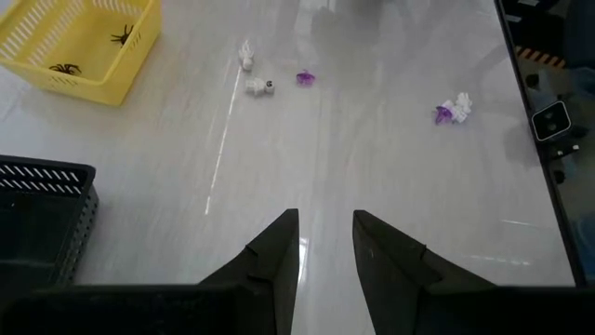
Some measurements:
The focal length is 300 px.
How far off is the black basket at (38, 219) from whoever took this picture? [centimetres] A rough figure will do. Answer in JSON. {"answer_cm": 26}
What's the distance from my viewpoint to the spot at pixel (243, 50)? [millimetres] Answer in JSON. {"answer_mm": 377}
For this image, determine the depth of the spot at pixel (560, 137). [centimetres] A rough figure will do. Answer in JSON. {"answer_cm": 38}
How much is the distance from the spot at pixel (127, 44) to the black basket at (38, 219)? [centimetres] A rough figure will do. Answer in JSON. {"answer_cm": 18}
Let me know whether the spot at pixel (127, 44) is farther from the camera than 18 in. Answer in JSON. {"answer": false}
